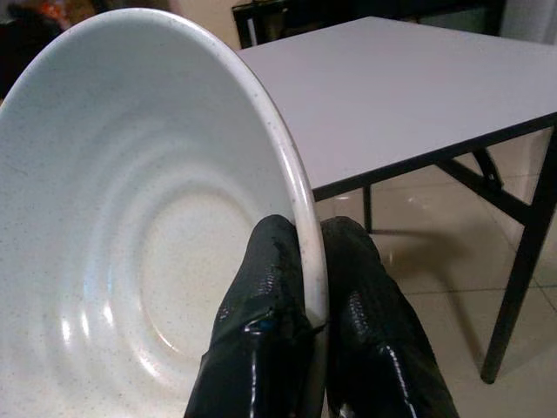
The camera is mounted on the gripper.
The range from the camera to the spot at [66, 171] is 0.148m.
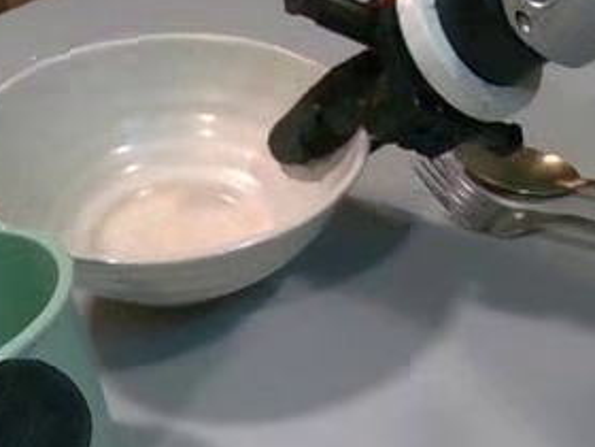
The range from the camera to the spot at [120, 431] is 0.308m.
